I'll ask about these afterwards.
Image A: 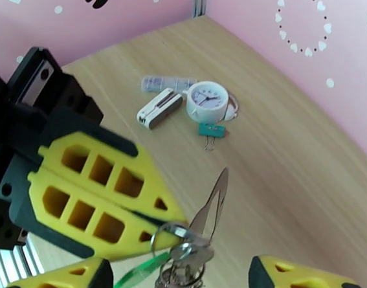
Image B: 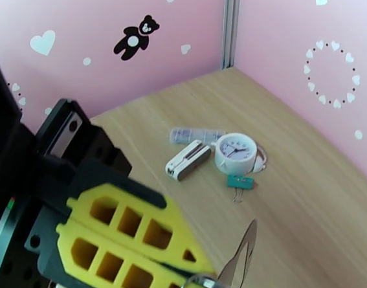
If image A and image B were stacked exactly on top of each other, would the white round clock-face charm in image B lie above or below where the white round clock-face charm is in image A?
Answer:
below
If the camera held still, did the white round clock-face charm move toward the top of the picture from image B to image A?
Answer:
yes
